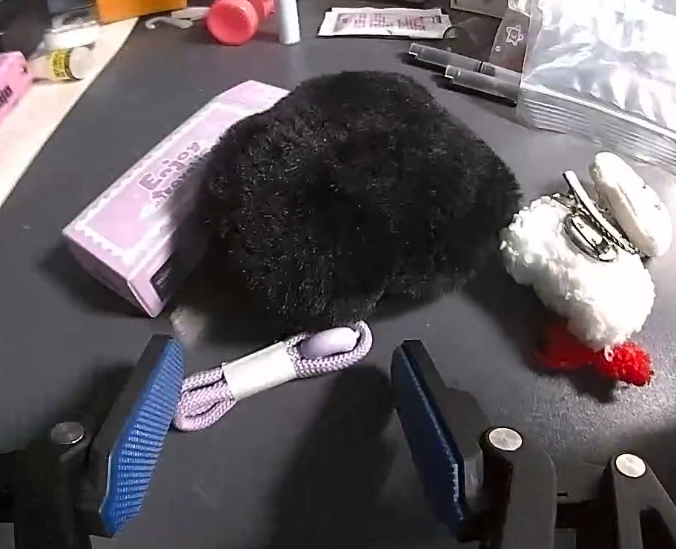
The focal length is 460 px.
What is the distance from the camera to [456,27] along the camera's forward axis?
258mm

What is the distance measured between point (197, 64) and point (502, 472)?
10.31 inches

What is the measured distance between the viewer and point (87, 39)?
0.787ft

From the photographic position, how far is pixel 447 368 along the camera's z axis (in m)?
0.138

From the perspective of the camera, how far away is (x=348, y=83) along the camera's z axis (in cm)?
13.8

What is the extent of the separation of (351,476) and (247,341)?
5.4cm

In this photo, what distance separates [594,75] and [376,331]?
0.164 metres

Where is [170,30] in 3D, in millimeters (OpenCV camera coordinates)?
(-117, -175, 278)

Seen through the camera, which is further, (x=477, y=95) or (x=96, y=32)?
(x=96, y=32)

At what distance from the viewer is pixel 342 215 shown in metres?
0.116

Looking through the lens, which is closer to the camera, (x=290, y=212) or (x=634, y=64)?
(x=290, y=212)

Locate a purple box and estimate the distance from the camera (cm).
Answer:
(149, 209), 14.1 cm

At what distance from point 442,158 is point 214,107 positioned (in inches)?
3.88

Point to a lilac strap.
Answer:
[275, 368]

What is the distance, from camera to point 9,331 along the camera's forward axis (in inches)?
5.68

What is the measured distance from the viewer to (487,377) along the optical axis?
13.6 centimetres

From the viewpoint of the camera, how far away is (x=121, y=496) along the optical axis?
0.068 metres

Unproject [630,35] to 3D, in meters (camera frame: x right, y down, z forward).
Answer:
(0.150, -0.111, 0.169)

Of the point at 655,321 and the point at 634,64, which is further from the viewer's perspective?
the point at 634,64
